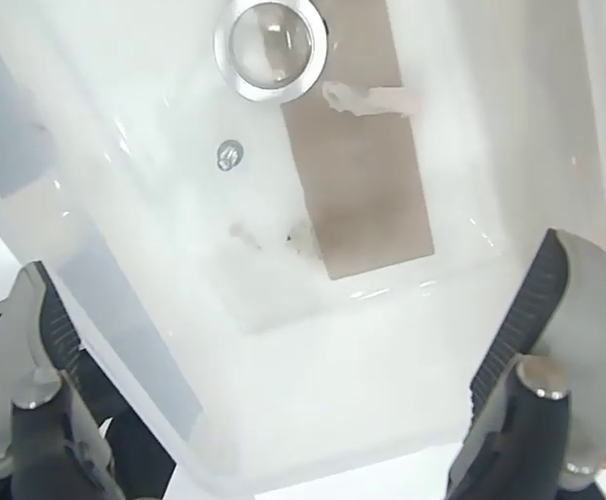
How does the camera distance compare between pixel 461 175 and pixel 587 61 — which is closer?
pixel 587 61

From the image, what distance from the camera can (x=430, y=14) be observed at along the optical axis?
21.1 centimetres

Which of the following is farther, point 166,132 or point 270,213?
point 270,213

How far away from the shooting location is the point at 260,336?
0.292 metres

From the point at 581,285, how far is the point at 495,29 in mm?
168

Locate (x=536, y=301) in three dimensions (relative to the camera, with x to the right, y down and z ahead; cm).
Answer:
(4.8, 1.0, 9.7)

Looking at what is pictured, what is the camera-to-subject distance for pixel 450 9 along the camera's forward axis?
0.690 ft

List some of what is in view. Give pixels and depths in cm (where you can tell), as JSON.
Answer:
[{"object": "glass lens", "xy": [270, 50]}, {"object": "small bolt", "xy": [228, 157], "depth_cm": 23.6}]

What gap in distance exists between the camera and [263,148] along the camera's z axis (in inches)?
9.26

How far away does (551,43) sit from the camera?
21.1 centimetres

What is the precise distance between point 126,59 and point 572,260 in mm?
199

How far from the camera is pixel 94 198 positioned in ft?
0.790

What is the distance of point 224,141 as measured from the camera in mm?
232

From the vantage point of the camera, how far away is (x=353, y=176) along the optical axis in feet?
0.807

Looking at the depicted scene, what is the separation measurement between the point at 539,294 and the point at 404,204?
6.36 inches

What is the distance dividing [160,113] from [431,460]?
313mm

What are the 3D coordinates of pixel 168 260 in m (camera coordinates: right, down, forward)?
(-0.073, 0.006, 0.262)

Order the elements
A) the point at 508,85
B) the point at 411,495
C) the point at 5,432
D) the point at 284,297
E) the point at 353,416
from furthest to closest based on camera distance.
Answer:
1. the point at 411,495
2. the point at 353,416
3. the point at 284,297
4. the point at 508,85
5. the point at 5,432
